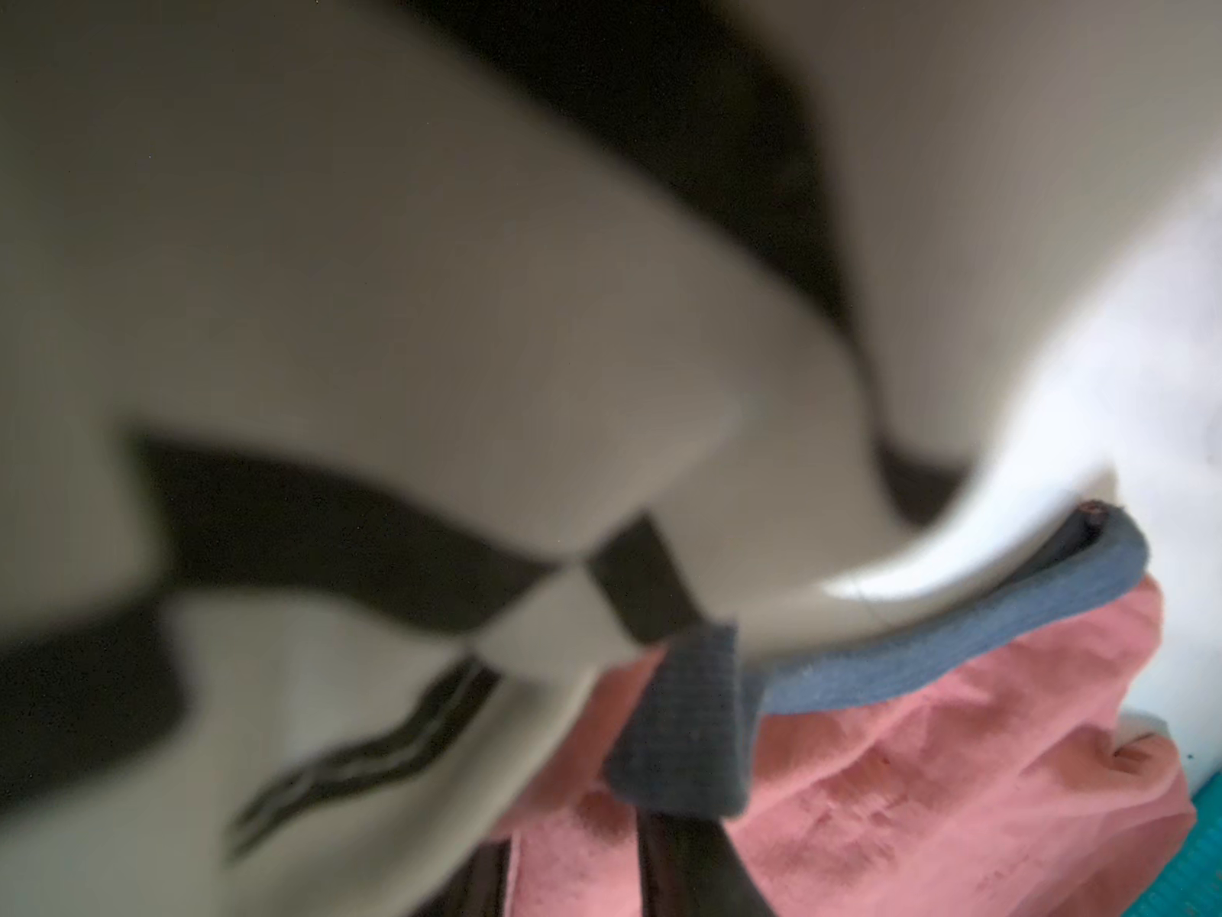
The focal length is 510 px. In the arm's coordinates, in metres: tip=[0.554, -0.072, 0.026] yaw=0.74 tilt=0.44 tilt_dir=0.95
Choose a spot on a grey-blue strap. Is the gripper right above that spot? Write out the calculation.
Grey-blue strap: pixel (686, 731)
Where the gripper would land: (568, 747)
Gap right in the image ≈ 0.008 m
Gap up in the image ≈ 0.022 m
Image right, in the arm's axes = (cos(yaw), sin(yaw)) = (cos(0.74), sin(0.74)) = (0.738, 0.674)
Image up, in the arm's axes = (-sin(yaw), cos(yaw)) = (-0.674, 0.738)
Move = gap right × image right + gap up × image up = 0.008 × (0.738, 0.674) + 0.022 × (-0.674, 0.738) = (-0.009, 0.022) m
Goal = tip + move = (0.554, -0.072) + (-0.009, 0.022) = (0.545, -0.050) m
Length of the move = √((-0.009)² + 0.022²) = 0.024 m
Lined up (within 0.02 m)? 0.024 ≥ 0.02, so no
